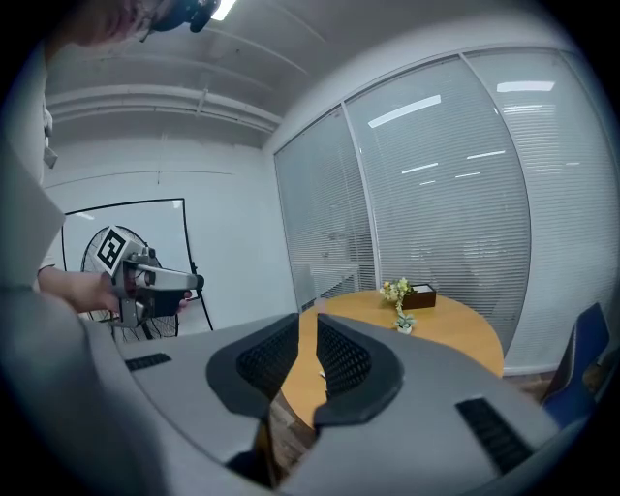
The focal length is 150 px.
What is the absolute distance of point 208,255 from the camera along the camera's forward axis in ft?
4.656

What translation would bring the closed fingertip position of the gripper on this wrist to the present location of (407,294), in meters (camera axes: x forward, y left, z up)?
(0.580, -0.542, -0.221)

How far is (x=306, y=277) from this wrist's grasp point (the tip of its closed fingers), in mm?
1640

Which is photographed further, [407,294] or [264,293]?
[264,293]

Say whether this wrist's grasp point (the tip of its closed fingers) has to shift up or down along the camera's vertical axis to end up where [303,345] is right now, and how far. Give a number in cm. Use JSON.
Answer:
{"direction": "down", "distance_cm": 40.9}

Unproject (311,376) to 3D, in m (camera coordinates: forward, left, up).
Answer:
(0.415, -0.008, -0.467)

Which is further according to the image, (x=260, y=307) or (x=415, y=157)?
(x=260, y=307)

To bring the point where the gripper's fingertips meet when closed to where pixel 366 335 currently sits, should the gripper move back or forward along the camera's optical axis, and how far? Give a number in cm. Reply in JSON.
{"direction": "back", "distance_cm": 3.5}

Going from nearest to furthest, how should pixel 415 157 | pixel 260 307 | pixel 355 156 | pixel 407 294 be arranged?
pixel 407 294
pixel 415 157
pixel 355 156
pixel 260 307

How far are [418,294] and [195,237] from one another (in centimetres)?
197.0

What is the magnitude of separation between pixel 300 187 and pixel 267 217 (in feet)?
2.176

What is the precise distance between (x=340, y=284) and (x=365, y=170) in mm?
1037

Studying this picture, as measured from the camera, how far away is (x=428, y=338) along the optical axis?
44.8 centimetres

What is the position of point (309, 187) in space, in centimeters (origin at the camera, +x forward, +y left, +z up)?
(147.1, -0.4, 60.1)

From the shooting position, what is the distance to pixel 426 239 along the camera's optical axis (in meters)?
0.826

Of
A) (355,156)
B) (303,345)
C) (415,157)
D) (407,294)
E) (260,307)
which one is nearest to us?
(303,345)

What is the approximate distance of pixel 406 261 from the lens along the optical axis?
3.091 feet

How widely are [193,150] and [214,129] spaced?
464 mm

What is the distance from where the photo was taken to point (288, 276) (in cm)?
193.5

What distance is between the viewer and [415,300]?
678 millimetres

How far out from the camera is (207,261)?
55.49 inches

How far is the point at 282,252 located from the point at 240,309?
89.1cm

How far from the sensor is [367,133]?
3.141ft

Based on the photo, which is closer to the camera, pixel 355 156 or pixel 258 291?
pixel 355 156

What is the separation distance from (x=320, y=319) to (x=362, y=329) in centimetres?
3.3

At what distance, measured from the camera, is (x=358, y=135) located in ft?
3.309

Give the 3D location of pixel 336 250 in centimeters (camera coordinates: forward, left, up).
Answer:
(136.4, -26.0, -5.4)
